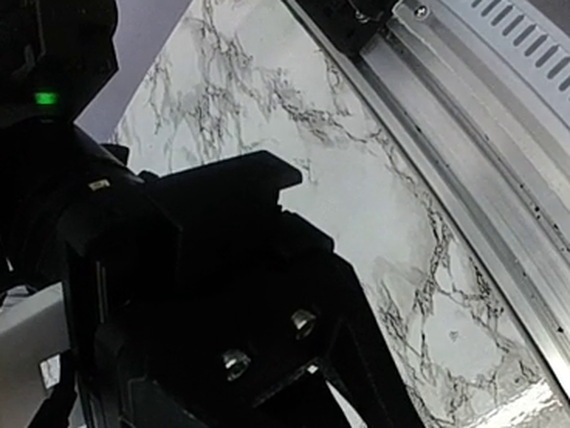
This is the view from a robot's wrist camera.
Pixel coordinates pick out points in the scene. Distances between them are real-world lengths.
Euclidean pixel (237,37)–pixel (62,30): 33.9 cm.
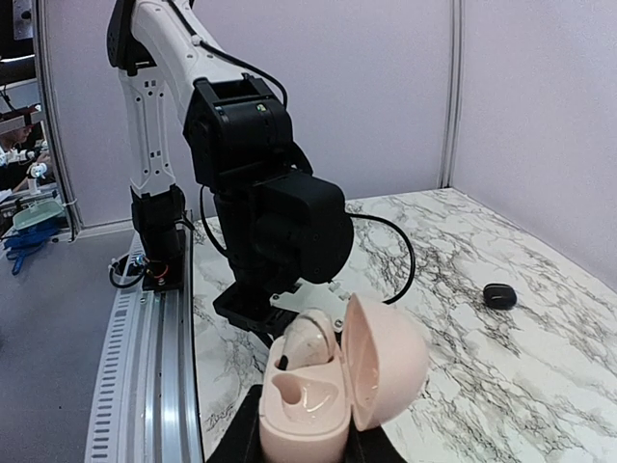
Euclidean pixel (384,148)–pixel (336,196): 67.8 cm.
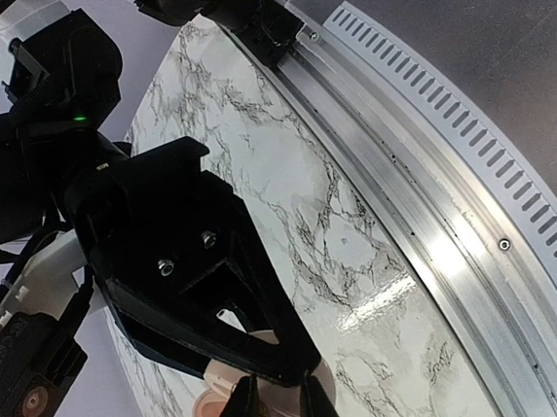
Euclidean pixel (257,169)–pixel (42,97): 25.1 cm.
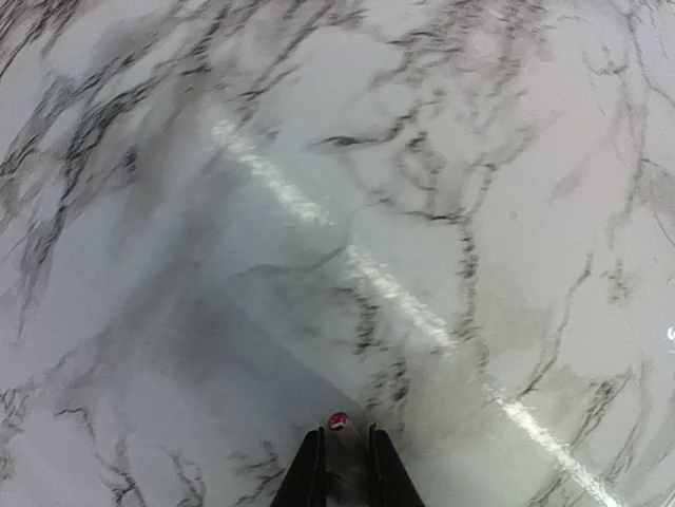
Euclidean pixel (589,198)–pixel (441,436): 9.3 cm.
